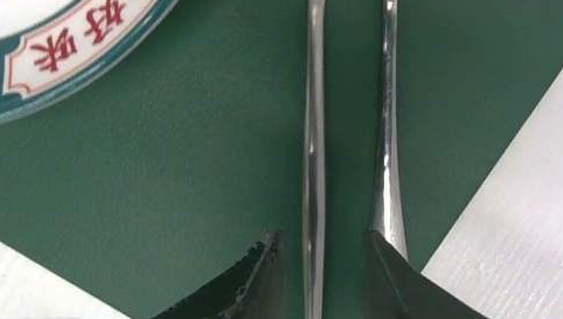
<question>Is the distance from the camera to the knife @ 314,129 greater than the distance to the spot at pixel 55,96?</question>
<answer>Yes</answer>
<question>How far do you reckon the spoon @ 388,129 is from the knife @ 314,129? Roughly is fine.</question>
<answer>Roughly 0.03 m</answer>
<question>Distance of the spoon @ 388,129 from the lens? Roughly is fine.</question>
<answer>Roughly 0.18 m</answer>
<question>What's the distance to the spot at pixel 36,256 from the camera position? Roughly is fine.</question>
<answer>Roughly 0.19 m</answer>
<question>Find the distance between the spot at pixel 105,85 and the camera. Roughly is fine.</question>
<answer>Roughly 0.18 m</answer>
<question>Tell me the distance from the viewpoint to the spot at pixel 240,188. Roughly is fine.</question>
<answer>Roughly 0.18 m</answer>
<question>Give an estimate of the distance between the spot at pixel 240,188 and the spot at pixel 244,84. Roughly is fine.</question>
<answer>Roughly 0.04 m</answer>
